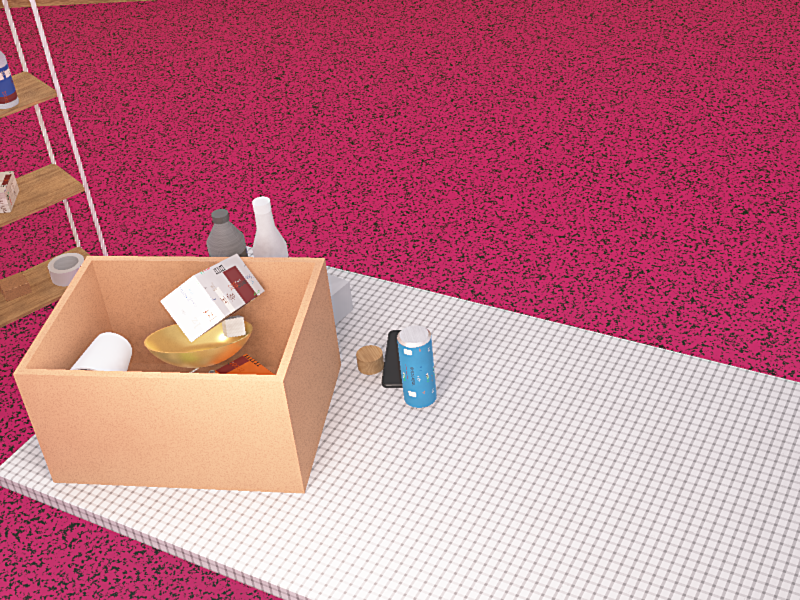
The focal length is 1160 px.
1. the block at (233, 326) vs pixel (570, 243), which is further away
pixel (570, 243)
2. Which of pixel (507, 259) and the box at (212, 296) is at the greater distance from the camera?
pixel (507, 259)
3. how far the bowl at (196, 359) from pixel (534, 83)
[m] Just the number.
2.87
